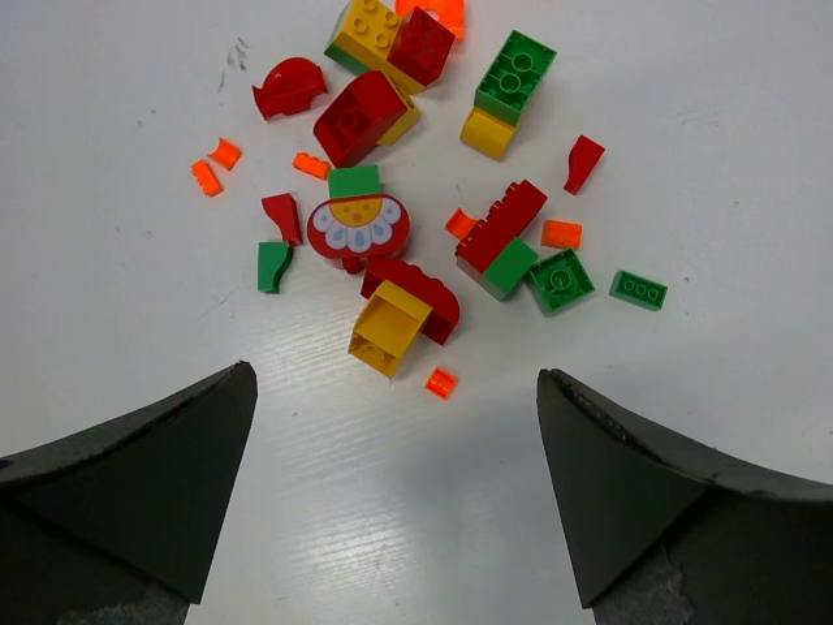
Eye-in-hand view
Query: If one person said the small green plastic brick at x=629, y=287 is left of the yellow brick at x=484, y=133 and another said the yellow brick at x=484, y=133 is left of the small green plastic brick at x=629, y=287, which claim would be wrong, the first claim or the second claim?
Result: the first claim
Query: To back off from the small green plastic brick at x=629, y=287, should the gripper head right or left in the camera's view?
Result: left
